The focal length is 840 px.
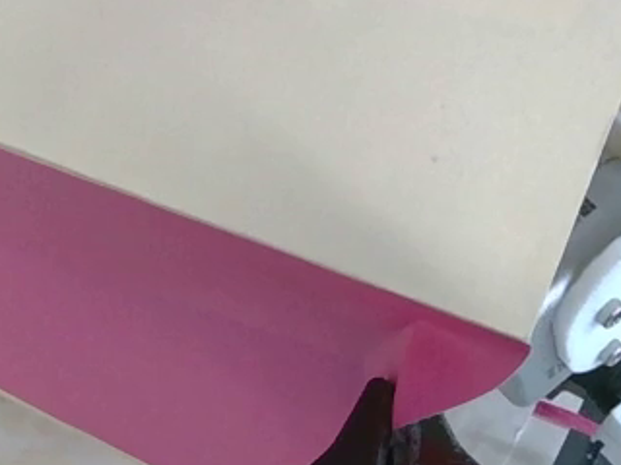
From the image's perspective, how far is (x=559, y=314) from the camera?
144 mm

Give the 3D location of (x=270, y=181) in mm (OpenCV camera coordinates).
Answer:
(-5, -6, 108)

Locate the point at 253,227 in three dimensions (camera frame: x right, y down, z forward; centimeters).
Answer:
(-0.7, 0.0, 10.6)

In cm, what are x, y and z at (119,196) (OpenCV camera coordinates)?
(-2.5, -0.5, 11.5)

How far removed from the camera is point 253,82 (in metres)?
0.115

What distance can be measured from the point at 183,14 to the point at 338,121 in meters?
0.032

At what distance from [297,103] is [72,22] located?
4.1 centimetres

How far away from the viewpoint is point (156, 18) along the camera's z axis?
0.412ft

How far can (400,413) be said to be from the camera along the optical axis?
12.1cm

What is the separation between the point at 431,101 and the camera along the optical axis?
10.7cm

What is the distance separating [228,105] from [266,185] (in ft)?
0.046

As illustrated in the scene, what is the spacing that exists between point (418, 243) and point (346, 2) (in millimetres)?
38

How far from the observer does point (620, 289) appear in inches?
5.75

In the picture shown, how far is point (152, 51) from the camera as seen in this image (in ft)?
0.403

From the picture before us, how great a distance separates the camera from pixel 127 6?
128mm

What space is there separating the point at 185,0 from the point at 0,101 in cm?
3.0

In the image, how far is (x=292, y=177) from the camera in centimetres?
10.7

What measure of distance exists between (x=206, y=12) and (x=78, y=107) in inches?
0.88
